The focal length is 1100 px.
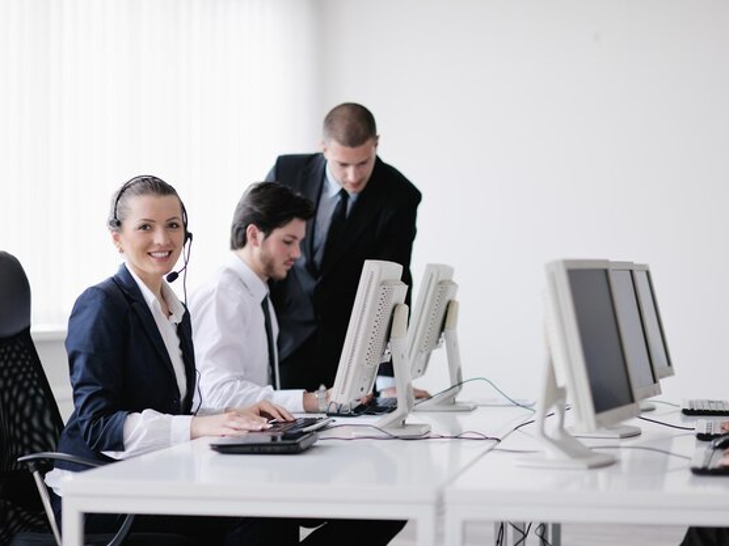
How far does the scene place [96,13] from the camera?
14.8 ft

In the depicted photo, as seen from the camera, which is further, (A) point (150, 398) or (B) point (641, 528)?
(B) point (641, 528)

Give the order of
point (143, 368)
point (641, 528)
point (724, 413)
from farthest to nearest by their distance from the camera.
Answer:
point (641, 528)
point (724, 413)
point (143, 368)

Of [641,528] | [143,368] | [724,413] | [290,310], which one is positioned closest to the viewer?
[143,368]

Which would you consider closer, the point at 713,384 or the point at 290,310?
the point at 290,310

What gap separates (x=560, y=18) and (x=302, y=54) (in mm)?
1386

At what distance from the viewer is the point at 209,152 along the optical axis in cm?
523

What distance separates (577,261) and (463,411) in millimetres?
1315

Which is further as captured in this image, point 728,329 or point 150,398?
point 728,329

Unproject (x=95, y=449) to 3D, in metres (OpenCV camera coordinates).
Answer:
(-0.59, 0.39, 2.41)

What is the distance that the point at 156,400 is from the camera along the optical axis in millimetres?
2532

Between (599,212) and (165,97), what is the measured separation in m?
2.21

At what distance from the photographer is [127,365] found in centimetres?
249

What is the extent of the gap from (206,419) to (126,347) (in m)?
0.25

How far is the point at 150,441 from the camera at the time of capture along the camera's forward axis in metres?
2.36

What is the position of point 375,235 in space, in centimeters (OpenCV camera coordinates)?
(4, -14, 414)

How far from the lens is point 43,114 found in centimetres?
424

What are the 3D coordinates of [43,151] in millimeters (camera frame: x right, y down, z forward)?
(-1246, -474, 4249)

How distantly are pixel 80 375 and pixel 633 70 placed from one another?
3867 mm

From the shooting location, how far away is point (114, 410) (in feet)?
7.89

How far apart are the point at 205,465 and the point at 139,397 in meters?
0.51

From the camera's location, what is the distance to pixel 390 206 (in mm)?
4145

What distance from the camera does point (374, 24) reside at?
600cm
